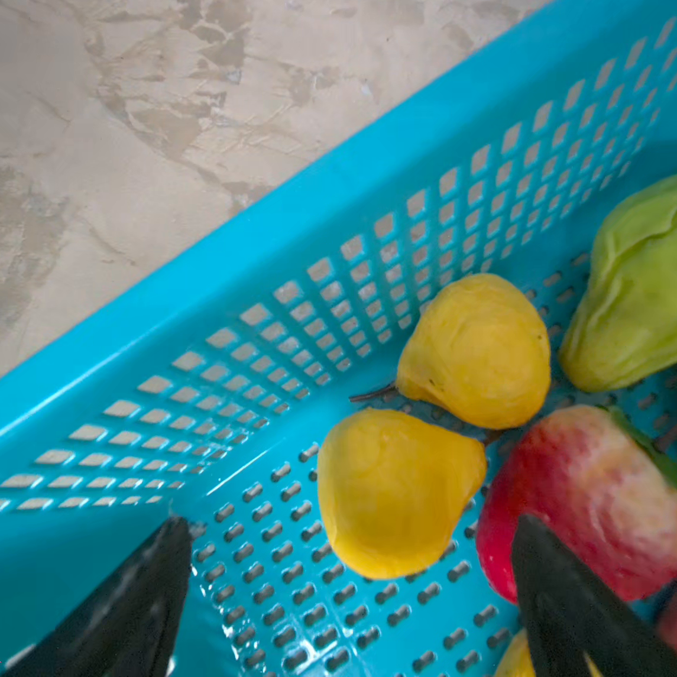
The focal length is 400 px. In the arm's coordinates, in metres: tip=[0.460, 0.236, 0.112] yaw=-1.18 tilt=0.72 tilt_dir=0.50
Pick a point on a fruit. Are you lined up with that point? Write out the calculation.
Fruit: pixel (399, 468)
Spot straight below the gripper: (357, 513)
Gap right in the picture ≈ 0.014 m
Gap up in the picture ≈ 0.014 m
Picture right, in the arm's axes = (cos(yaw), sin(yaw)) = (cos(-1.18), sin(-1.18)) = (0.381, -0.925)
Picture up, in the arm's axes = (-sin(yaw), cos(yaw)) = (0.925, 0.381)
Move = gap right × picture right + gap up × picture up = 0.014 × (0.381, -0.925) + 0.014 × (0.925, 0.381) = (0.018, -0.008) m
New position = tip + move = (0.460, 0.236) + (0.018, -0.008) = (0.478, 0.228) m
Distance to move = √(0.018² + (-0.008)²) = 0.01970 m
Lined up (within 0.02 m)? 0.01970 < 0.02, so yes
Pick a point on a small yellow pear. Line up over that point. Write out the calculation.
Small yellow pear: pixel (473, 365)
Spot straight below the gripper: (357, 513)
Gap right in the picture ≈ 0.040 m
Gap up in the picture ≈ 0.044 m
Picture right, in the arm's axes = (cos(yaw), sin(yaw)) = (cos(-1.18), sin(-1.18)) = (0.381, -0.925)
Picture up, in the arm's axes = (-sin(yaw), cos(yaw)) = (0.925, 0.381)
Move = gap right × picture right + gap up × picture up = 0.040 × (0.381, -0.925) + 0.044 × (0.925, 0.381) = (0.056, -0.020) m
New position = tip + move = (0.460, 0.236) + (0.056, -0.020) = (0.516, 0.216) m
Distance to move = √(0.056² + (-0.020)²) = 0.059 m
Lined up before moving (within 0.02 m)? 0.059 ≥ 0.02, so no
